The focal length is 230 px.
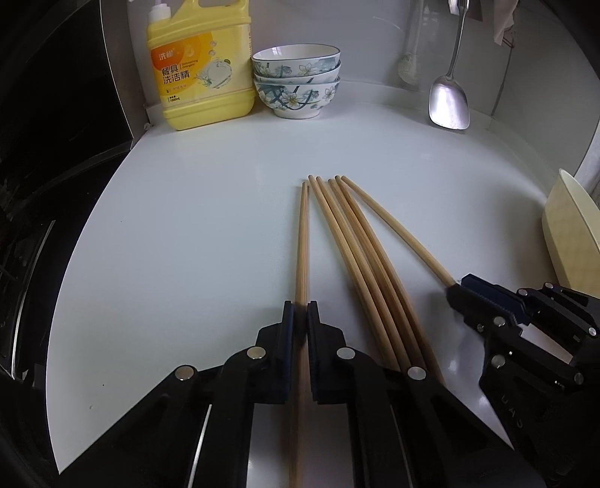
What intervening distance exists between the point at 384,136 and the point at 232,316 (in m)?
0.276

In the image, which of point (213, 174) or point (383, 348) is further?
point (213, 174)

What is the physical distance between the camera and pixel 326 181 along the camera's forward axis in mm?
199

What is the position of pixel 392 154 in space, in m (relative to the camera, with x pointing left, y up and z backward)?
(-0.107, 0.113, -0.236)

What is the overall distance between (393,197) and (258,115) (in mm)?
236

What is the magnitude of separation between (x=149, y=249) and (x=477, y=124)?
0.648 metres

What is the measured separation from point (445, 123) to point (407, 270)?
32.6cm

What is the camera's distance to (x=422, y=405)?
5.0 cm

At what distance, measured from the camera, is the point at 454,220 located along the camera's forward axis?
0.582ft

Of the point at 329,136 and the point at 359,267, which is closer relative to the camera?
the point at 359,267

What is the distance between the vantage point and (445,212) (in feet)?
0.599

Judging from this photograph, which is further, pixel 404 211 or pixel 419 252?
pixel 404 211

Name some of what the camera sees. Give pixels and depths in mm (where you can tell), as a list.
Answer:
- white counter (187, 225): 169 mm
- pale cream dish (573, 240)
- metal spatula (449, 101): 259 mm
- yellow detergent jug (202, 71): 207 mm
- loose chopsticks (356, 244): 155 mm

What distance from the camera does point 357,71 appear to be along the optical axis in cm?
29.7

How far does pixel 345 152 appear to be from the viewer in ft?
0.756

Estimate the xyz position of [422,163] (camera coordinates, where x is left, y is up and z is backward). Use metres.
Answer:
(-0.143, 0.103, -0.229)

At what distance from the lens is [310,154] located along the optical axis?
0.744 feet

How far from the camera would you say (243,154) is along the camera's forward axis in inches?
8.95
